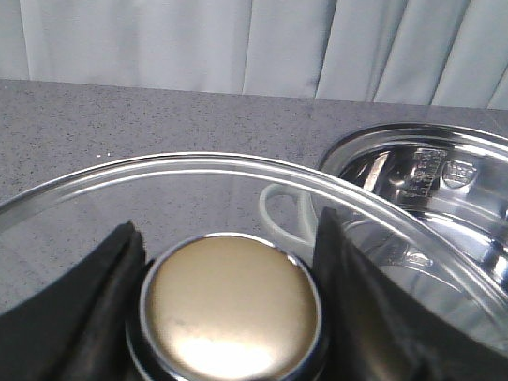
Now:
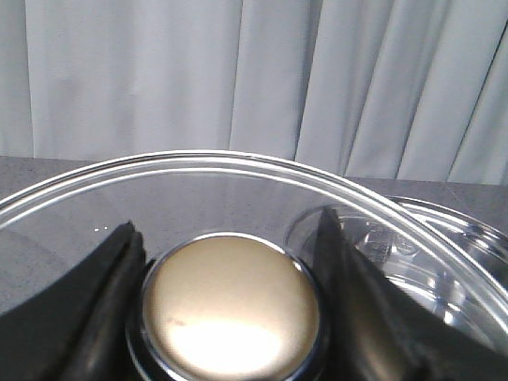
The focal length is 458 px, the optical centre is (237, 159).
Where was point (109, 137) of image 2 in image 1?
[111, 57]
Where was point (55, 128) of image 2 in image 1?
[51, 46]
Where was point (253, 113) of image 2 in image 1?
[273, 29]
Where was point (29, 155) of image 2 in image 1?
[25, 77]
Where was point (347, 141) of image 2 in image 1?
[378, 62]
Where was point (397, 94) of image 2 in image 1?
[441, 6]
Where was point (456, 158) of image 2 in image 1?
[501, 81]
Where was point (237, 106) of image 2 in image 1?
[255, 21]
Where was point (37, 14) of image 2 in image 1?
out of view
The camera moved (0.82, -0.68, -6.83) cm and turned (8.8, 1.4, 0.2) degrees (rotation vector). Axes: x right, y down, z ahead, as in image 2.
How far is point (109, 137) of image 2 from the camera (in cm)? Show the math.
Match in image 1: (111, 57)
Lens distortion: small
Corrected for the turn = (111, 57) rotated by (-8.8, -1.4, -0.2) degrees = (102, 129)
Parallax in y = 129 - 137 = -8 px, too small to triangulate
Depth ~ 76.6 cm
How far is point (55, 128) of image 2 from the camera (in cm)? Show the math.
Match in image 1: (51, 46)
Lens distortion: small
Corrected for the turn = (51, 46) rotated by (-8.8, -1.4, -0.2) degrees = (42, 118)
Parallax in x = 42 - 55 = -13 px
Pixels from centre = 42 - 237 = -195 px
Depth = (focal length * move right - pixels from centre * move ahead) / parallax = (458 * 0.82 - (-195) * (-6.83)) / (-13) = (375.56 - 1331.85) / (-13) = -956.29 / (-13) = 73.6 cm
